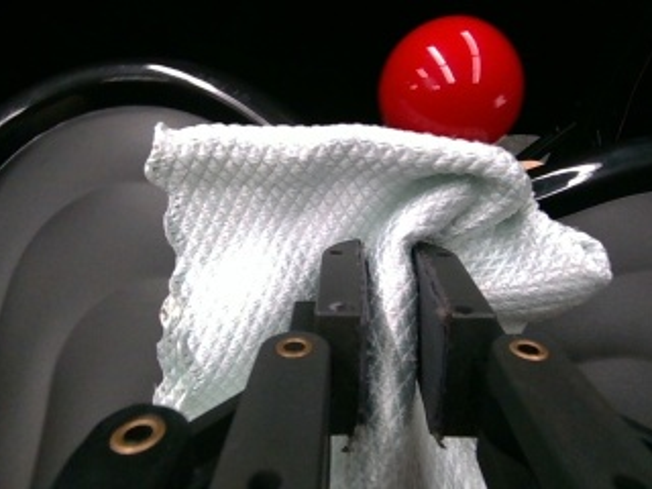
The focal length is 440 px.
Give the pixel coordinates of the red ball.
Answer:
[451,76]

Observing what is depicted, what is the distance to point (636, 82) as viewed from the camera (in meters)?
1.070

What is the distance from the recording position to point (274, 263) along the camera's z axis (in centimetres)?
9.8

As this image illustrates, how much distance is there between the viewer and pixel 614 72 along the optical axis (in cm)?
110.2

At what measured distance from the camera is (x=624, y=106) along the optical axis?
3.683 ft

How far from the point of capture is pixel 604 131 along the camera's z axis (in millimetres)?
1198

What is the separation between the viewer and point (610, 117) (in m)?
1.165
